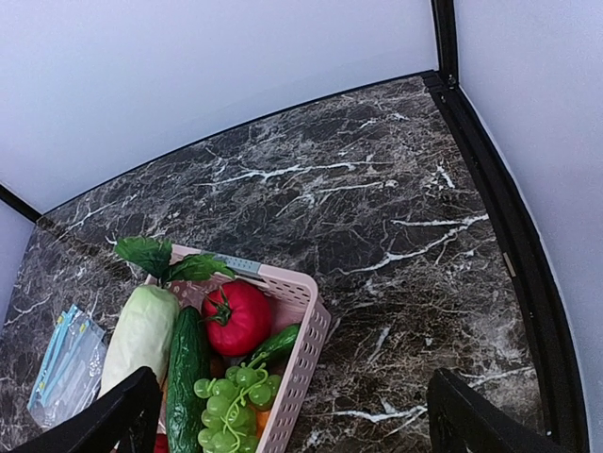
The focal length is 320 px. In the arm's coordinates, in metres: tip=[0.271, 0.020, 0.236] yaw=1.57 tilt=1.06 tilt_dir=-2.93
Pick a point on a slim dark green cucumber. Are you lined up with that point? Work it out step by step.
Slim dark green cucumber: pixel (279, 344)
Spot straight below the gripper: (377, 402)
Error right in the picture ≈ -0.085 m
Error up in the picture ≈ 0.059 m
Picture right, in the arm's axes = (cos(yaw), sin(yaw)) = (cos(1.57), sin(1.57)) = (0.001, 1.000)
Picture up, in the arm's axes = (-sin(yaw), cos(yaw)) = (-1.000, 0.001)
Move = error right × picture right + error up × picture up = -0.085 × (0.001, 1.000) + 0.059 × (-1.000, 0.001) = (-0.059, -0.085) m
Goal = tip + move = (0.271, 0.020) + (-0.059, -0.085) = (0.212, -0.065) m
Distance to move = √((-0.059)² + (-0.085)²) = 0.103 m
Lined up (within 0.02 m)? 0.103 ≥ 0.02, so no
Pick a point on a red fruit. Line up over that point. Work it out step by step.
Red fruit: pixel (237, 315)
Spot straight below the gripper: (377, 402)
Error right in the picture ≈ -0.122 m
Error up in the picture ≈ 0.087 m
Picture right, in the arm's axes = (cos(yaw), sin(yaw)) = (cos(1.57), sin(1.57)) = (0.001, 1.000)
Picture up, in the arm's axes = (-sin(yaw), cos(yaw)) = (-1.000, 0.001)
Move = error right × picture right + error up × picture up = -0.122 × (0.001, 1.000) + 0.087 × (-1.000, 0.001) = (-0.087, -0.122) m
Goal = tip + move = (0.271, 0.020) + (-0.087, -0.122) = (0.184, -0.102) m
Distance to move = √((-0.087)² + (-0.122)²) = 0.150 m
Lined up before moving (within 0.02 m)? 0.150 ≥ 0.02, so no
